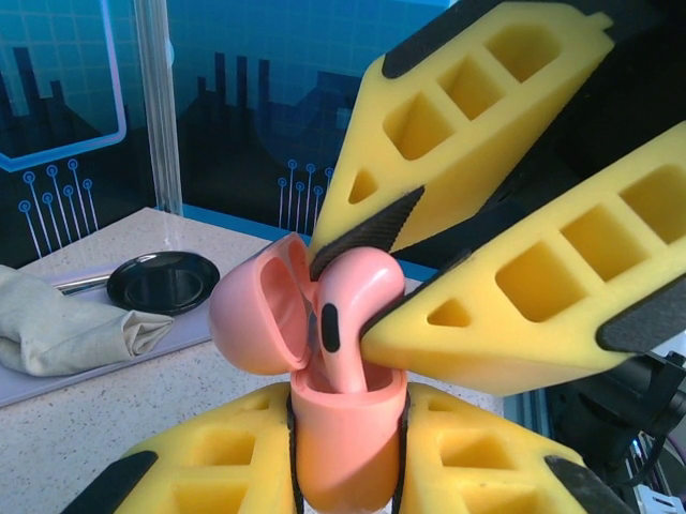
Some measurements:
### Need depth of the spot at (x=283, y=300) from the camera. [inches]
3.1 inches

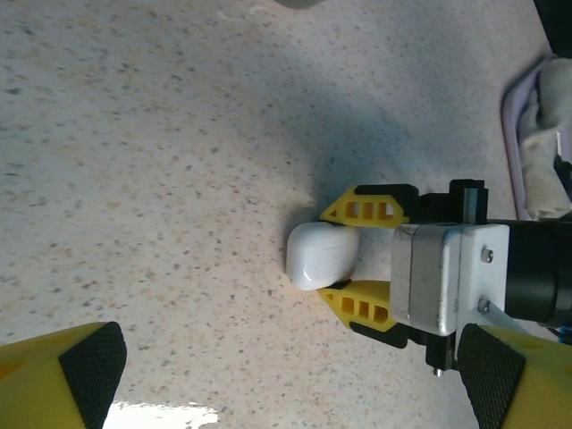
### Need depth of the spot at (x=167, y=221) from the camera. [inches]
7.2 inches

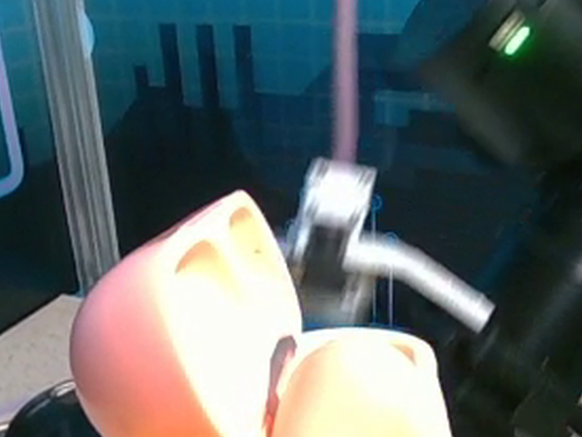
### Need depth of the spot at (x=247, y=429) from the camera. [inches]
2.9 inches

